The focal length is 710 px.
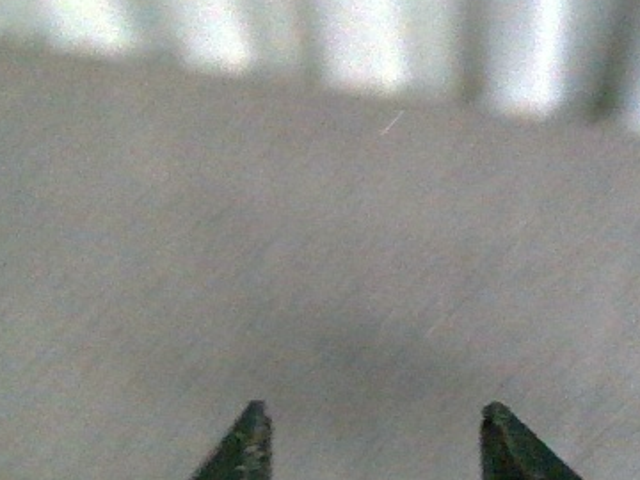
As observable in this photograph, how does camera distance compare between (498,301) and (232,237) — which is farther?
(232,237)

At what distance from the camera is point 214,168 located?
54.9cm

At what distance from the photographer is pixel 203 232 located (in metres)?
0.501

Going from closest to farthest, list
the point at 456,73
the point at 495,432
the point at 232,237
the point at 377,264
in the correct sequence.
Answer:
the point at 495,432 → the point at 377,264 → the point at 232,237 → the point at 456,73

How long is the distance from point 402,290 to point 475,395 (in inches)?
3.38

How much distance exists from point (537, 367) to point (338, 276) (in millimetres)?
137

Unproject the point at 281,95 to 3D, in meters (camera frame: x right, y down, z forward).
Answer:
(-0.032, -0.122, 0.602)

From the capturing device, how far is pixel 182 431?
1.287 feet

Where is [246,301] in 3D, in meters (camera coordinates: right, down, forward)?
(-0.047, 0.039, 0.454)

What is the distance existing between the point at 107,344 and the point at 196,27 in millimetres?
281

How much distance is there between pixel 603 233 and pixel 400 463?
21.1 centimetres

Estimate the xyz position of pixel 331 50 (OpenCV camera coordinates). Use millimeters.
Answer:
(9, -147, 556)

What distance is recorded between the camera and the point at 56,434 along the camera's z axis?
0.397 m

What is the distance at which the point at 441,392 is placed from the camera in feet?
1.292

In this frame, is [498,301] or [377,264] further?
[377,264]

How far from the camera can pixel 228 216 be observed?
1.673ft

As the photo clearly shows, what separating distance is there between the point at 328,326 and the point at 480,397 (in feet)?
0.333

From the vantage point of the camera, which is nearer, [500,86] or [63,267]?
[63,267]

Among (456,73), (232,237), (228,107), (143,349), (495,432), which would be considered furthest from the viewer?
(228,107)

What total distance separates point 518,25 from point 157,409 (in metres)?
0.344

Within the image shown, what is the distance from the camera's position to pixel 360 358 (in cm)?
41.5

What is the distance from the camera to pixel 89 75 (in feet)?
2.131

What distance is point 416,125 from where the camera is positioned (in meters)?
0.559
